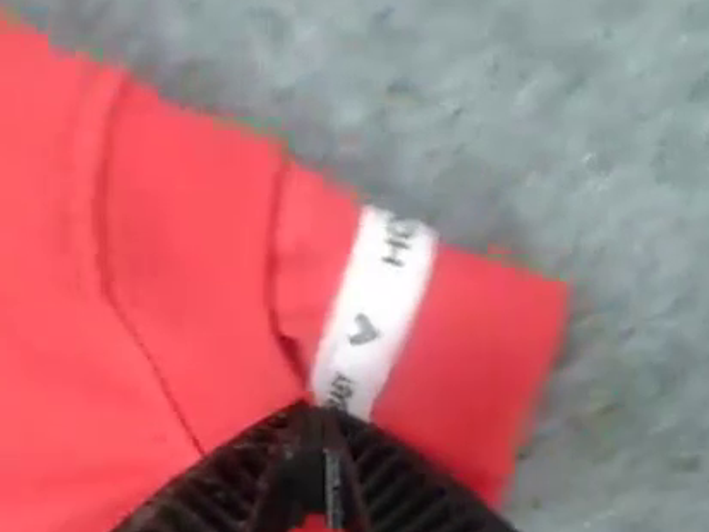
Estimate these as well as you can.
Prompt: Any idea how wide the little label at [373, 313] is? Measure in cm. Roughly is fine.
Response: approx. 1 centimeter

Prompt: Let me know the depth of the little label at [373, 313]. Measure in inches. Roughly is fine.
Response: approx. 5 inches

